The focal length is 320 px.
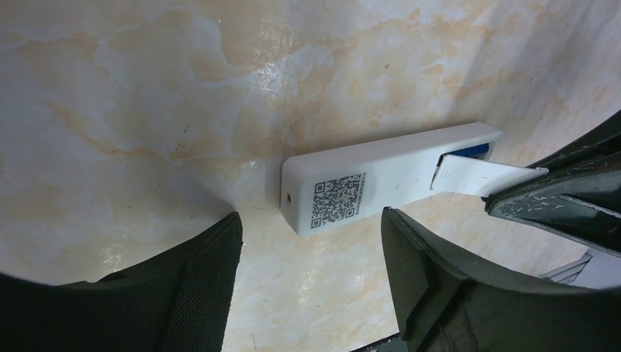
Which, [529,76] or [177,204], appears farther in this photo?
[529,76]

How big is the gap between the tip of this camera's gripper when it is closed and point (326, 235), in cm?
4.7

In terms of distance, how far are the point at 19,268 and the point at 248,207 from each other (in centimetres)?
8.6

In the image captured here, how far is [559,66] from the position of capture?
238 millimetres

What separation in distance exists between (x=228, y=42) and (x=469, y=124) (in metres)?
0.158

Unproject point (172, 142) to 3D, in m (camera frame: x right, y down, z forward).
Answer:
(-0.054, -0.013, 0.120)

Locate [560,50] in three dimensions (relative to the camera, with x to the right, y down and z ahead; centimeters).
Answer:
(17.8, -9.1, 22.8)

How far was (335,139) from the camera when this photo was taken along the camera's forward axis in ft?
0.525

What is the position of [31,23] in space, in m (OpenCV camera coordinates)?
(-0.077, -0.041, 0.085)

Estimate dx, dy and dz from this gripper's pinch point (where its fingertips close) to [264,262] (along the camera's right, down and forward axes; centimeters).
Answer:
(-2.8, 2.9, 2.7)

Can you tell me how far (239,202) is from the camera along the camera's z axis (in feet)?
0.488

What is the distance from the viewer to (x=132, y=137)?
0.112 meters

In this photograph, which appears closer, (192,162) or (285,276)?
(192,162)

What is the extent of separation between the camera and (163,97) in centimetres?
11.1

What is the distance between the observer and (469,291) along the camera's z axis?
0.072 metres

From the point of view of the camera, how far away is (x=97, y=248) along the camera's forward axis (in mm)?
124

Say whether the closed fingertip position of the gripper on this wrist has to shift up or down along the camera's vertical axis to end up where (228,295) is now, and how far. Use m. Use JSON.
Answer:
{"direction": "down", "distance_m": 0.027}

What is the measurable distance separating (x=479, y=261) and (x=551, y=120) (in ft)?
0.817

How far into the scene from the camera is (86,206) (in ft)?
0.376

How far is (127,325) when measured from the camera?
55 millimetres

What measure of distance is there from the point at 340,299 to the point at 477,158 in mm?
139

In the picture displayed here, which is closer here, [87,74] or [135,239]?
[87,74]

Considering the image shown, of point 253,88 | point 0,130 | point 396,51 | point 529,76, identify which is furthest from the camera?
point 529,76

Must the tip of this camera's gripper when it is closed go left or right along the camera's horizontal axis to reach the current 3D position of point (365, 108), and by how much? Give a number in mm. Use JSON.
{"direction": "right", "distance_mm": 25}

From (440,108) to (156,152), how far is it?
0.156 meters

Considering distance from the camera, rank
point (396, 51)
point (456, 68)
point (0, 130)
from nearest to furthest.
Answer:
point (0, 130), point (396, 51), point (456, 68)

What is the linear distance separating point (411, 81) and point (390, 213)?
71mm
